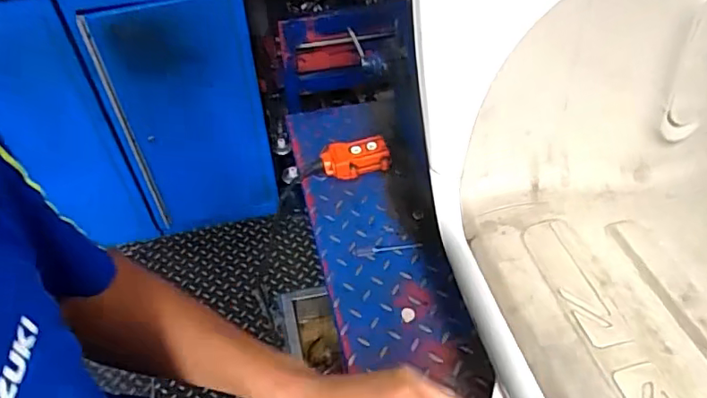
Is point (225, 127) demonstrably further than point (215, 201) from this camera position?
No

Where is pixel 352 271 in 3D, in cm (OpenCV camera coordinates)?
(-0.2, 11.6, 88.0)

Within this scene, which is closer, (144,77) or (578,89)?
(578,89)

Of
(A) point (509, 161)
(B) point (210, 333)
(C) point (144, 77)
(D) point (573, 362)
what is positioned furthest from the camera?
(C) point (144, 77)

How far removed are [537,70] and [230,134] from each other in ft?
4.577

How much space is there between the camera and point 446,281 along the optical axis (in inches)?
33.33

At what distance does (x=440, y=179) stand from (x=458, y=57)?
0.395ft

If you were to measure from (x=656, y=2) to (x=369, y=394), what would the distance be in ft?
1.237

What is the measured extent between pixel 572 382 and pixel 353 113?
77.9 cm

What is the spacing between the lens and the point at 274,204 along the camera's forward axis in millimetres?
2006

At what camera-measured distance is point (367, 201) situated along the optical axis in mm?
970

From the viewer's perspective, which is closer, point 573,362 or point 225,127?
point 573,362

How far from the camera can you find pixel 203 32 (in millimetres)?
1444

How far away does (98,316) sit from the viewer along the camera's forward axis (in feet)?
1.541

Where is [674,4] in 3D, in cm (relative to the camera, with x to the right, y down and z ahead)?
(25.0, -15.2, 42.7)

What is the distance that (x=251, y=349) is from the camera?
1.506 ft

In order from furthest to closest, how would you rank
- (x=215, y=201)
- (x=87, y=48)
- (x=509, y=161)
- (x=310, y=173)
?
(x=215, y=201) → (x=87, y=48) → (x=310, y=173) → (x=509, y=161)

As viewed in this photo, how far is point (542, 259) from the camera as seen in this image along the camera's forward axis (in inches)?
18.68

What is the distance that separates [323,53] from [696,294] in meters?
1.339

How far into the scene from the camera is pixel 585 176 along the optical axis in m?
0.520

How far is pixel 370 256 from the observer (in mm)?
890

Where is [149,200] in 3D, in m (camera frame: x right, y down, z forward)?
(-0.648, 0.004, 1.744)

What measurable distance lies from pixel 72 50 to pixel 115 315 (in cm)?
111.1
